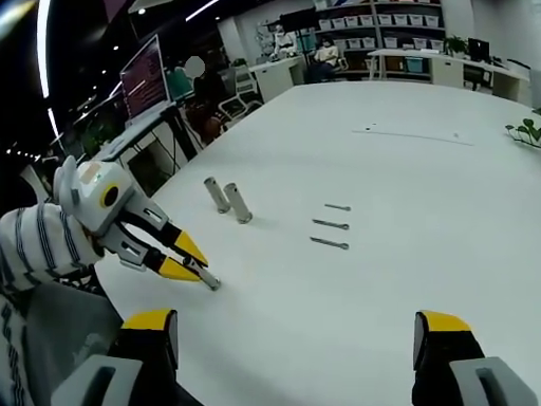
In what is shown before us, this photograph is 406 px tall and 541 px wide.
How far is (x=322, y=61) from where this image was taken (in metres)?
3.54

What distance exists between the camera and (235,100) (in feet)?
7.39

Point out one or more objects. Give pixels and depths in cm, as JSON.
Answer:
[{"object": "cotter pins", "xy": [338, 225], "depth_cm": 28.9}, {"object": "standing pins", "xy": [237, 203], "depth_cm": 33.0}]

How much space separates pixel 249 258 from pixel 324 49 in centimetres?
455.0

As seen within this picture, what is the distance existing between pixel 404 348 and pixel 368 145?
1.262ft

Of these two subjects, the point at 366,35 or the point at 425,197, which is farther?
the point at 366,35

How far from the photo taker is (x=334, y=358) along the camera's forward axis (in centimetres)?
16.4

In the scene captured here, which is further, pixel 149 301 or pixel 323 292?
pixel 149 301

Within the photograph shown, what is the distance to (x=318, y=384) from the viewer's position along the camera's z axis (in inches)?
5.88

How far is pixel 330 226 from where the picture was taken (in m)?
0.29

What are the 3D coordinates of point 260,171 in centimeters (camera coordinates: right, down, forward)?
(-2.1, -6.5, 46.2)

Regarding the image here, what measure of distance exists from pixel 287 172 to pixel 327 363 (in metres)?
0.33

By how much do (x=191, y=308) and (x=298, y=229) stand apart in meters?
0.18

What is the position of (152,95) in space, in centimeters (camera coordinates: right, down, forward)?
(-38.6, -35.2, 59.6)

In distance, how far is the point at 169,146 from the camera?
77.66 inches

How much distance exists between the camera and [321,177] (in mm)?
384

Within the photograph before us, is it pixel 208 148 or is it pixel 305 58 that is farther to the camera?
pixel 305 58

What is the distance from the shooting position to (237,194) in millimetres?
324
